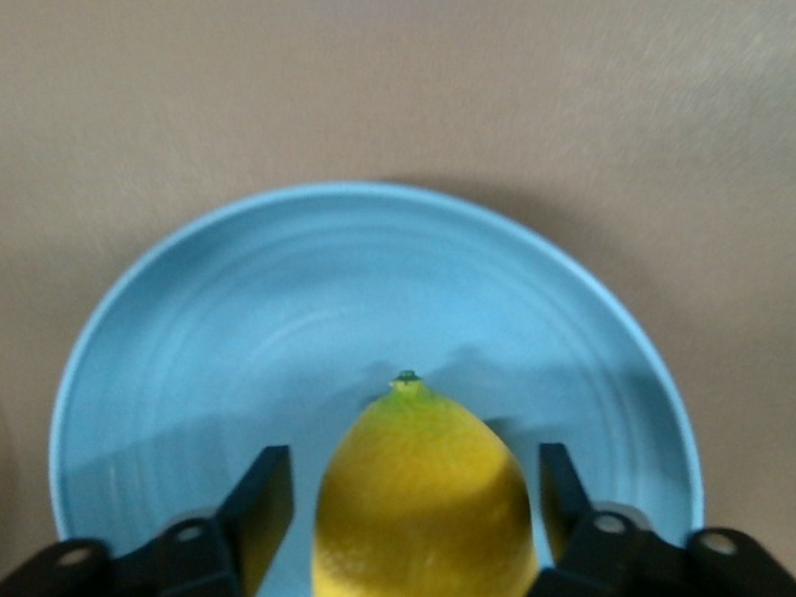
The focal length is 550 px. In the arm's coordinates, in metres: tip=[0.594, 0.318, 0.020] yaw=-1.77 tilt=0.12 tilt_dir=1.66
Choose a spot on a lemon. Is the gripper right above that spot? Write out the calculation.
Lemon: pixel (420, 495)
Where the gripper would land: (415, 461)
Gap right in the picture: about 0.007 m
Gap up in the picture: about 0.009 m, after correcting for the viewing angle (in raw pixels, the point is below the landing spot)
Picture right, in the arm's axes = (cos(yaw), sin(yaw)) = (cos(-1.77), sin(-1.77)) = (-0.198, -0.980)
Picture up, in the arm's axes = (-sin(yaw), cos(yaw)) = (0.980, -0.198)
Move = gap right * picture right + gap up * picture up = 0.007 * (-0.198, -0.980) + 0.009 * (0.980, -0.198) = (0.007, -0.009) m
Goal = tip + move = (0.594, 0.318) + (0.007, -0.009) = (0.601, 0.309) m
Length of the move = sqrt(0.007^2 + (-0.009)^2) = 0.011 m
Lined up (within 0.02 m)? 0.011 < 0.02, so yes
